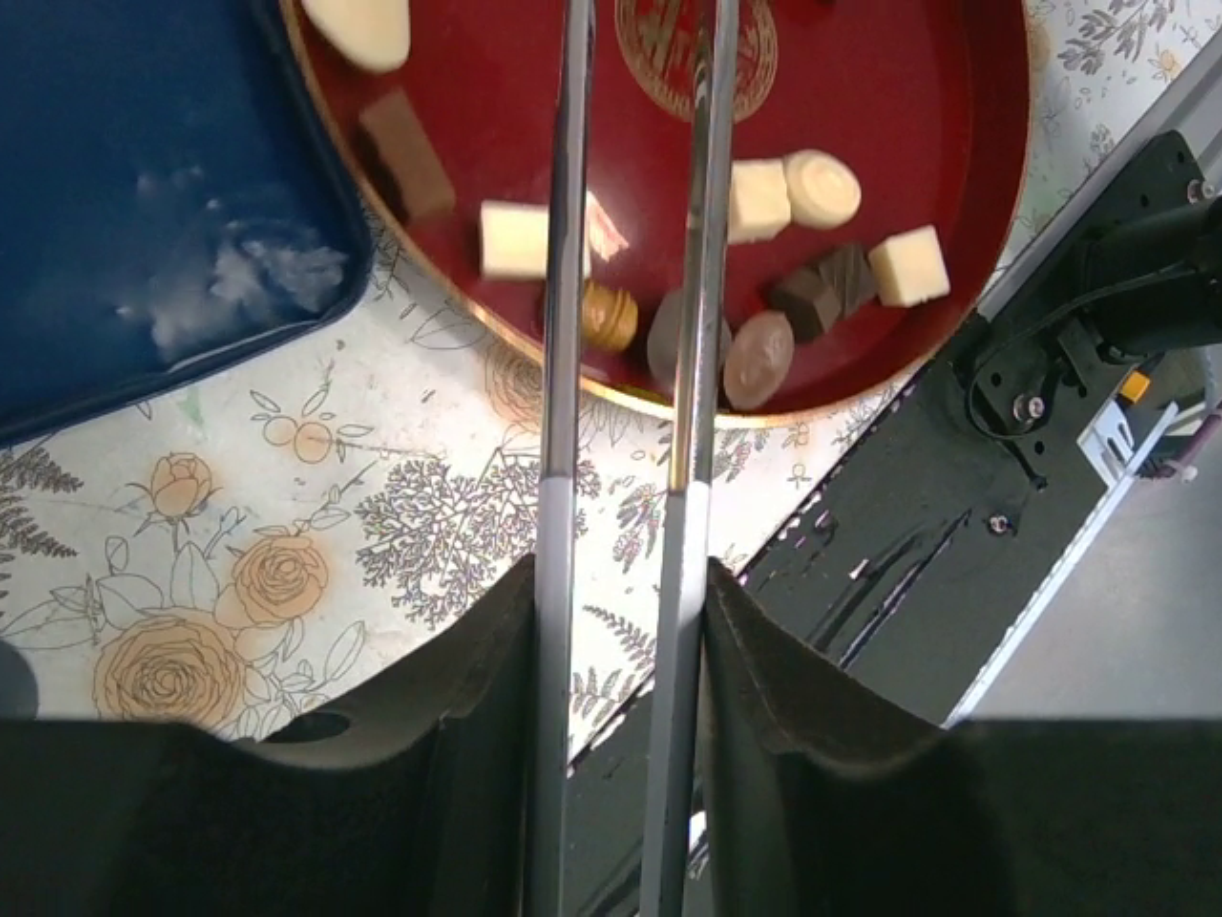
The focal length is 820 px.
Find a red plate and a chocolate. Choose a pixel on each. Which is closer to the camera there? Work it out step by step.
Red plate: pixel (881, 81), depth ≈ 34.7 cm
Chocolate: pixel (762, 348), depth ≈ 28.9 cm
Comparison: 28.9 < 34.7
Answer: chocolate
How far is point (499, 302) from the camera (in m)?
0.267
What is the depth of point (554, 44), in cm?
28.6
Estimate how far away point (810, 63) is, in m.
0.332
